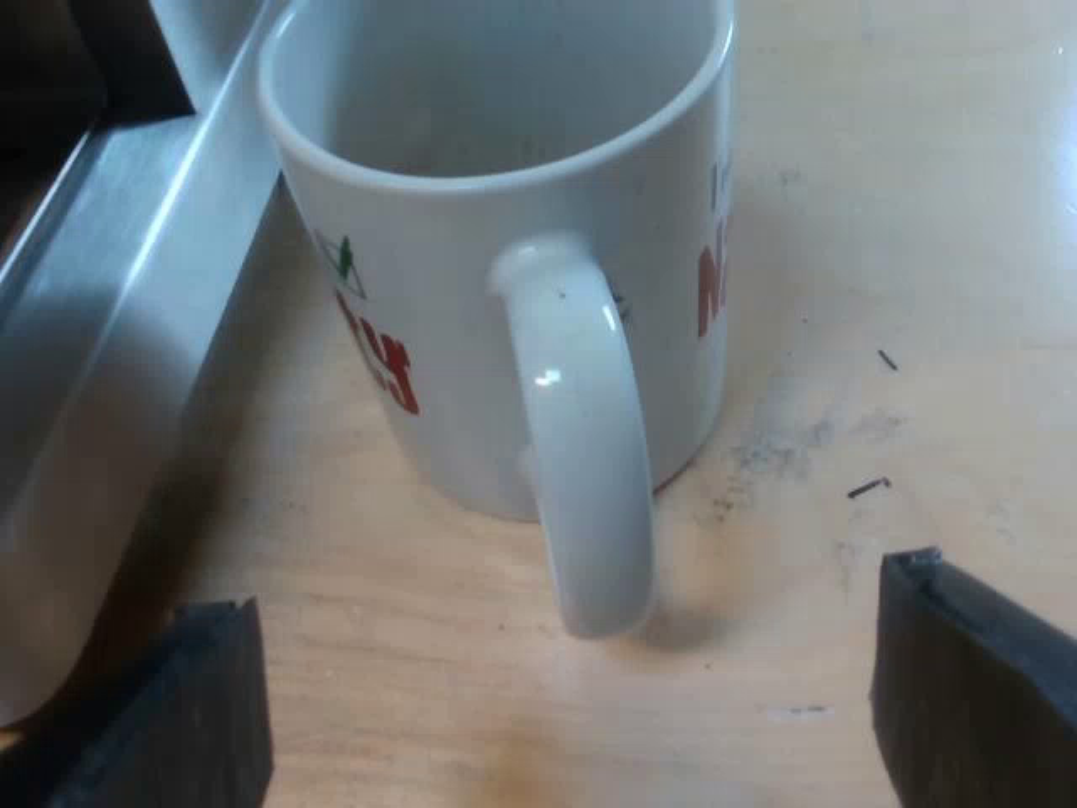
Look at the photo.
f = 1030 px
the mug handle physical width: 0.7 inches
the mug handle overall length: 2.7 inches
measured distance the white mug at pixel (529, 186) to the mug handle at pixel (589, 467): 1.7 inches
